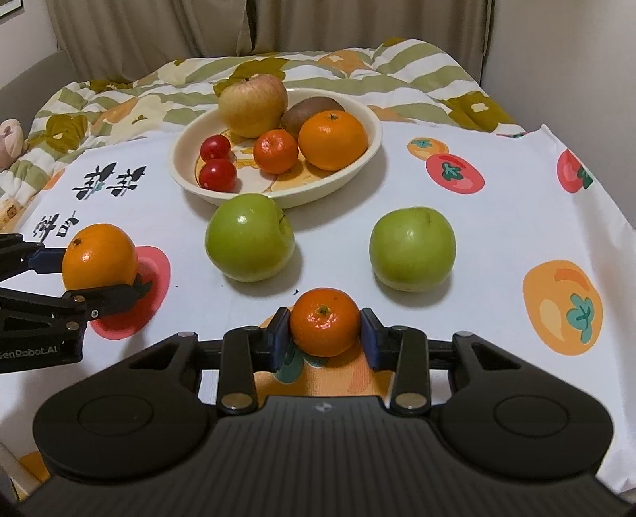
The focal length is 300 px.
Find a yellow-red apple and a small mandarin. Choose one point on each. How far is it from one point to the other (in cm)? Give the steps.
Yellow-red apple: pixel (252, 105), depth: about 25.6 cm
Small mandarin: pixel (324, 322), depth: about 12.7 cm
Gap in the image plane: about 17.9 cm
Depth gap = 25.6 - 12.7 = 12.9 cm
Distance = sqrt(gap in the image plane^2 + depth gap^2) = sqrt(17.9^2 + 12.9^2) = 22.1 cm
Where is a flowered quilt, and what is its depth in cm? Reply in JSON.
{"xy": [119, 103], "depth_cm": 91.8}
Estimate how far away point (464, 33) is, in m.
0.954
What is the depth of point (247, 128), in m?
0.272
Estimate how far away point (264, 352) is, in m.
0.094
